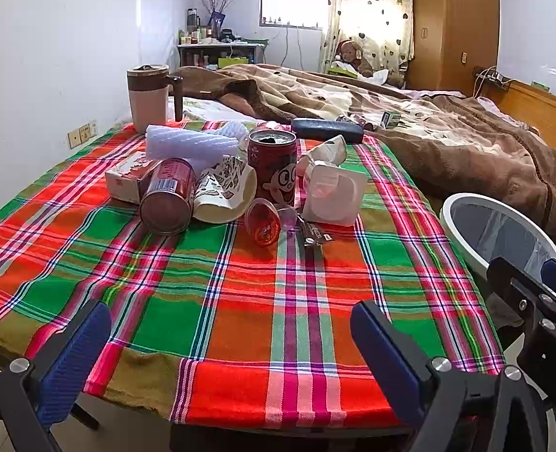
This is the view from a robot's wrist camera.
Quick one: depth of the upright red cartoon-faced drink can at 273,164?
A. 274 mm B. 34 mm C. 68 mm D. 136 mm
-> A
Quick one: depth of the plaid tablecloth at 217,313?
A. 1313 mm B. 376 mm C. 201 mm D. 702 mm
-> C
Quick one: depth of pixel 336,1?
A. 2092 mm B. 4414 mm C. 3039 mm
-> A
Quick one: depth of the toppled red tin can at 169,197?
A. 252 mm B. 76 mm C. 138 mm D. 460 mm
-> A
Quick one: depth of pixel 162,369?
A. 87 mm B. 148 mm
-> B
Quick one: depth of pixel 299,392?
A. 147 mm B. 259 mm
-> A
